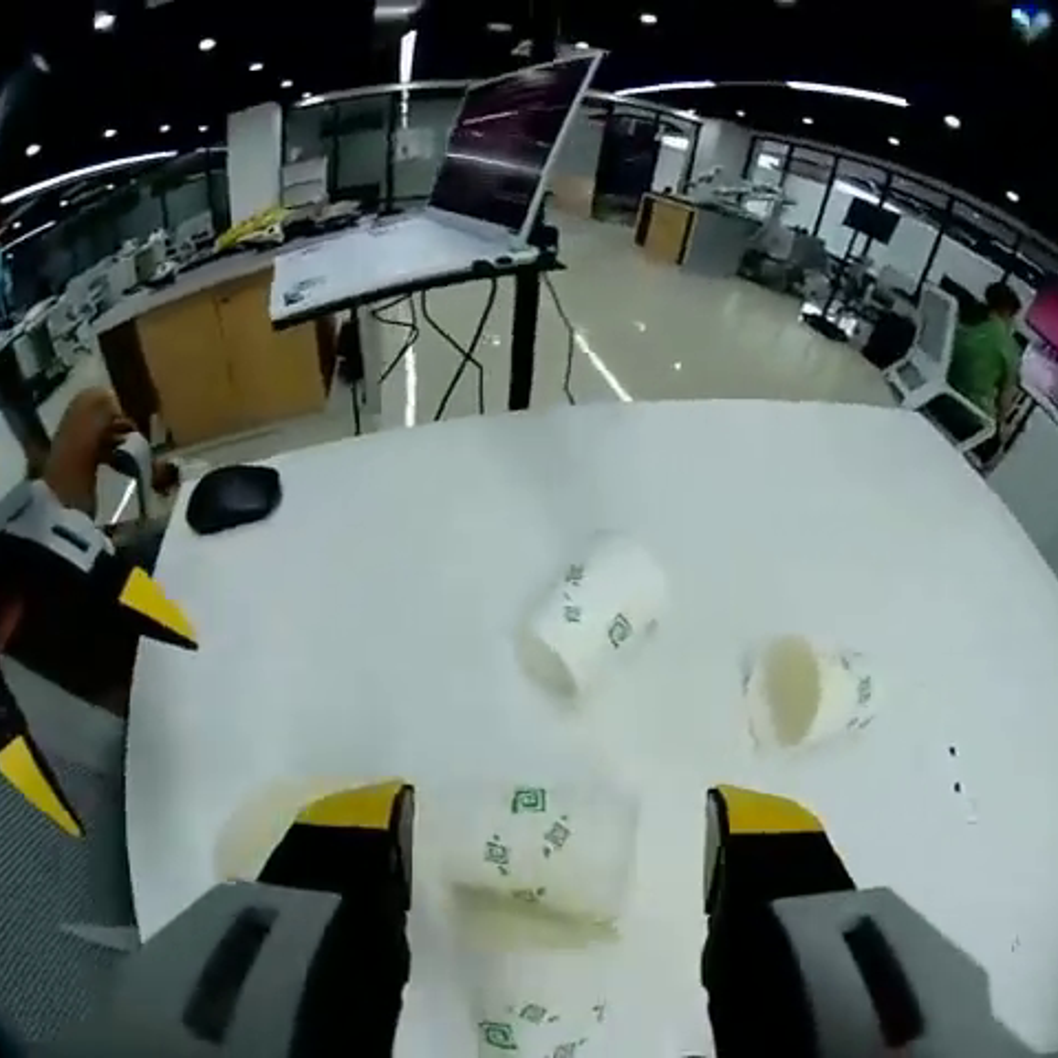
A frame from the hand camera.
Taking error as where the robot ended minus where it should be, in image x increasing rightward: if it should be at the paper cup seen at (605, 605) but ended at the dark computer mouse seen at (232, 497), is the error positive or negative? Answer in JSON.
Answer: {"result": "negative"}
Looking from the camera, on which side of the dark computer mouse would you find the paper cup, left or right? Answer in JSON.
Answer: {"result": "right"}
